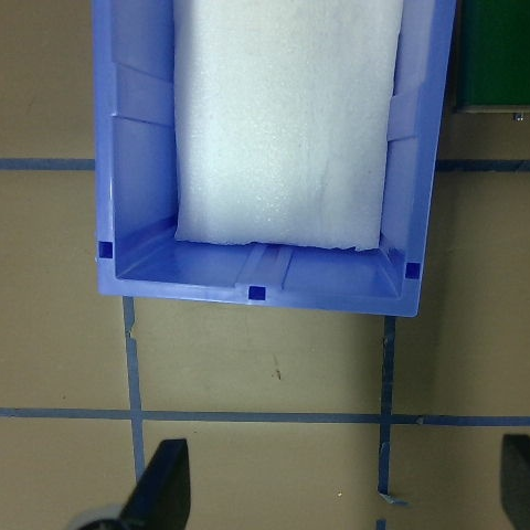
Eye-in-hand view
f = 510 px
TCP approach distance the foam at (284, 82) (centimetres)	24.2
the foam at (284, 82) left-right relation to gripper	left
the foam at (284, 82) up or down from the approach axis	up
